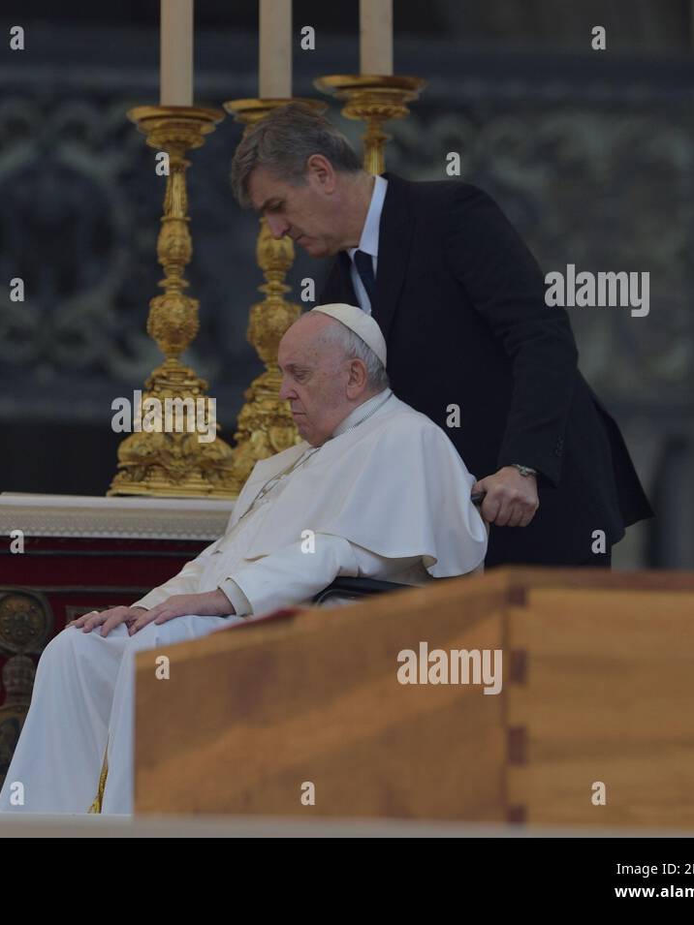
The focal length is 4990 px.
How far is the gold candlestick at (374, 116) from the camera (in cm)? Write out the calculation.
Endpoints: (316, 85), (421, 85)
Real span ≈ 25.8 cm
Span in pixels = 421 - 316 = 105 px
Depth = focal length × real span / span in pixels = 4990 × 25.8 / 105 = 1226.1 cm
